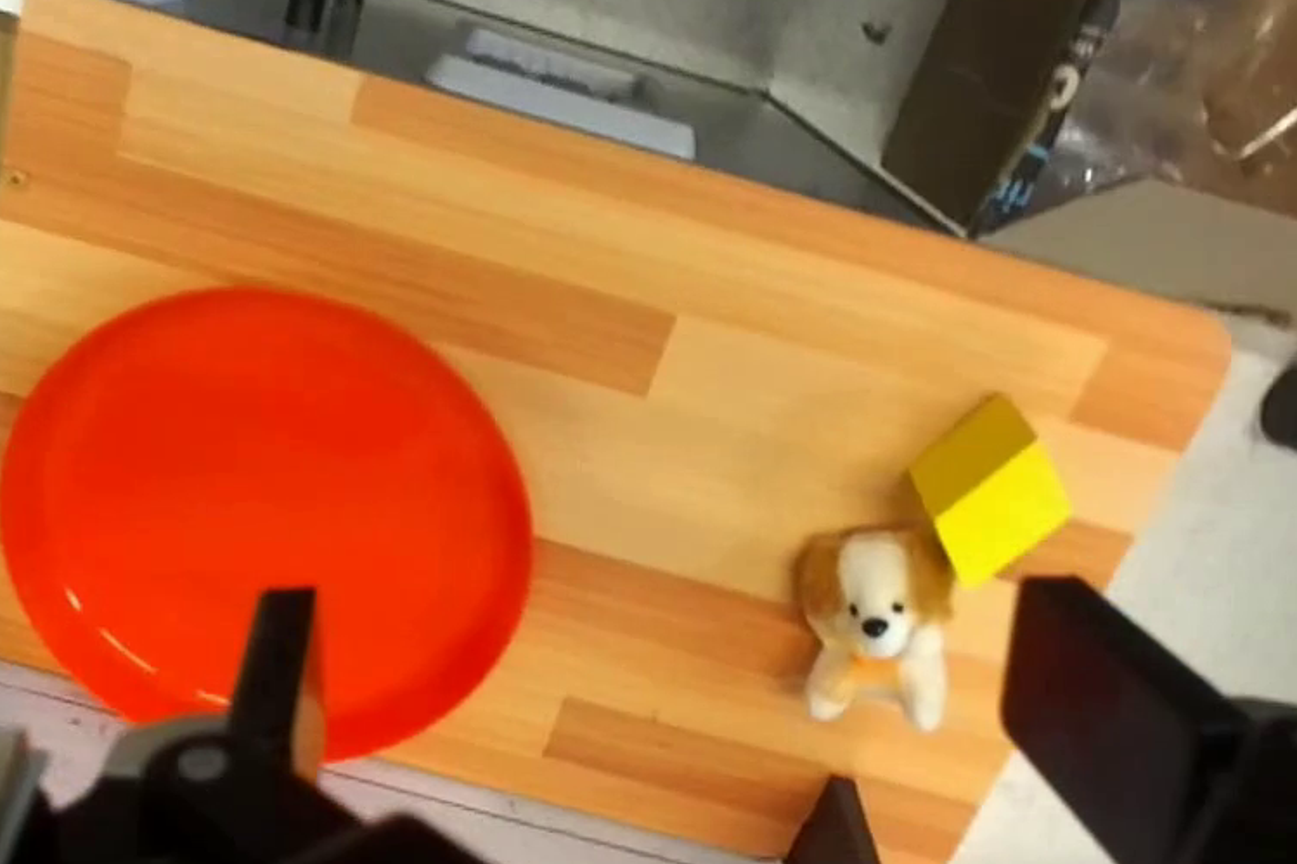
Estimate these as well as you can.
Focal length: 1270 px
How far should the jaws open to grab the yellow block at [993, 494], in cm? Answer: Best guess: 3.8 cm.
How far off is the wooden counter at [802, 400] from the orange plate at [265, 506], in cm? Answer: Roughly 19.0 cm.
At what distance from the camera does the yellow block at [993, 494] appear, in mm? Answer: Depth: 396 mm.
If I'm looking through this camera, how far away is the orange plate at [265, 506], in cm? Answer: Looks like 45.4 cm.
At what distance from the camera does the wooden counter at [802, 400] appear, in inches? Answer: That's 16.7 in.
